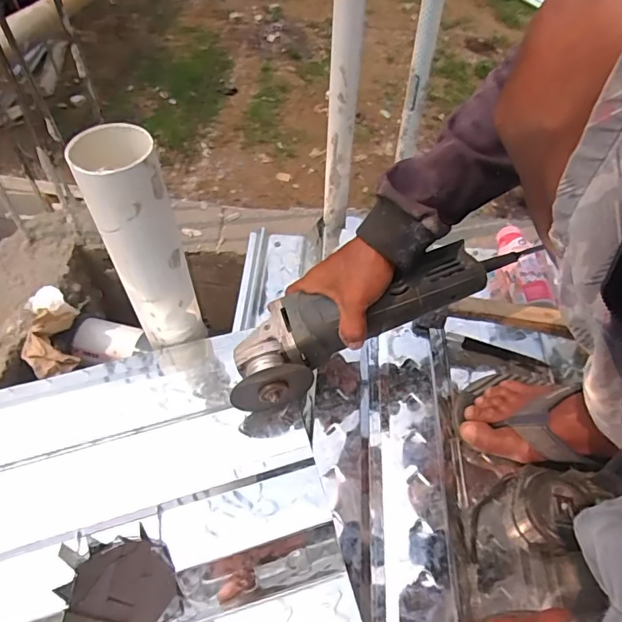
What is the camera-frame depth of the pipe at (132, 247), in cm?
52.9
